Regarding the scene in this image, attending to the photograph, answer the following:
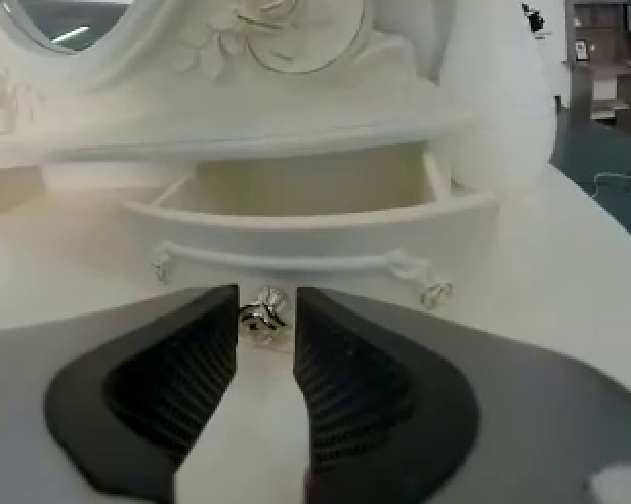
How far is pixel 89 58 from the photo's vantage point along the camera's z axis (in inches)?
9.84

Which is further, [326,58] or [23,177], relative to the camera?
[23,177]

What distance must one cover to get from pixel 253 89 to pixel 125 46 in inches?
6.02

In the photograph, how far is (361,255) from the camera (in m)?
0.12

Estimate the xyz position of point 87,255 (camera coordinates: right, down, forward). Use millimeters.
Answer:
(-197, 16, 237)

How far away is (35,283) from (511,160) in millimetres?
384

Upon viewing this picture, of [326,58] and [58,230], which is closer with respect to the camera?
[326,58]

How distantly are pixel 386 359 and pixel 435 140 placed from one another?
123 millimetres

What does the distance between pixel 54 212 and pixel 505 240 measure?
467 mm

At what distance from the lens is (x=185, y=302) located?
9.8 cm

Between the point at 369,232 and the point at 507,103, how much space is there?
173mm

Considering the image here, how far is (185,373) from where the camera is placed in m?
0.09

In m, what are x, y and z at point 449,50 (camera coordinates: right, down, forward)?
(0.114, -0.150, 0.204)

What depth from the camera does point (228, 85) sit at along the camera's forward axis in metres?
0.26

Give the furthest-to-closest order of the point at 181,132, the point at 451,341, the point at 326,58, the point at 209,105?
the point at 209,105 → the point at 326,58 → the point at 181,132 → the point at 451,341

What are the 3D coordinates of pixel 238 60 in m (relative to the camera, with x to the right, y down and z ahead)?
(-0.070, -0.175, 0.243)

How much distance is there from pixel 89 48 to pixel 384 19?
0.33m

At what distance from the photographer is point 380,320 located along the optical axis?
0.10 metres

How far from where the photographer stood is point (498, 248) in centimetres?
17.5

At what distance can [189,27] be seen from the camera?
0.743 ft

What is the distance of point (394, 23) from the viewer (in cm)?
21.8

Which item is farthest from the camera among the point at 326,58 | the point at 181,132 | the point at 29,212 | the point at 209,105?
the point at 29,212

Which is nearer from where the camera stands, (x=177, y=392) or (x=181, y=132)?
(x=177, y=392)
